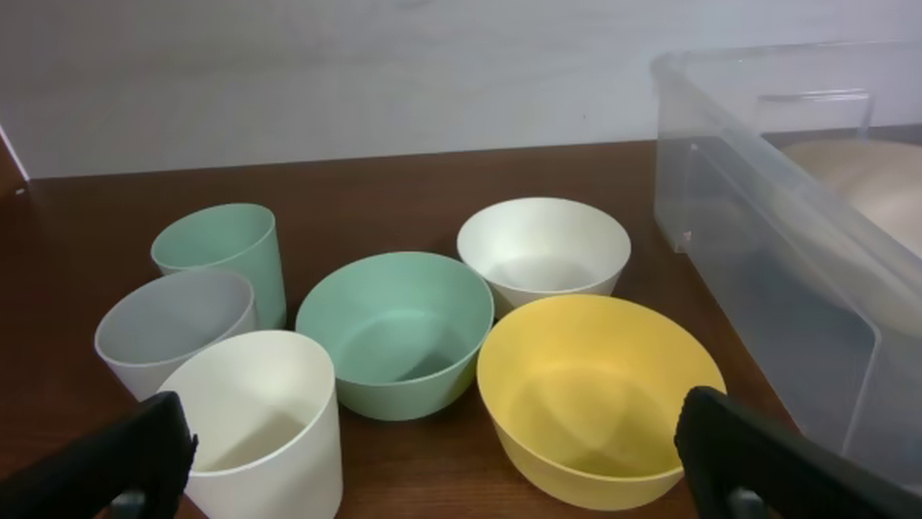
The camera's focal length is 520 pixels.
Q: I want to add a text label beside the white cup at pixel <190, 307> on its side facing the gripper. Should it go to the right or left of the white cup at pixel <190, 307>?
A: right
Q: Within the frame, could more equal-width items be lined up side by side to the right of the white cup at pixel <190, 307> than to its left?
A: yes
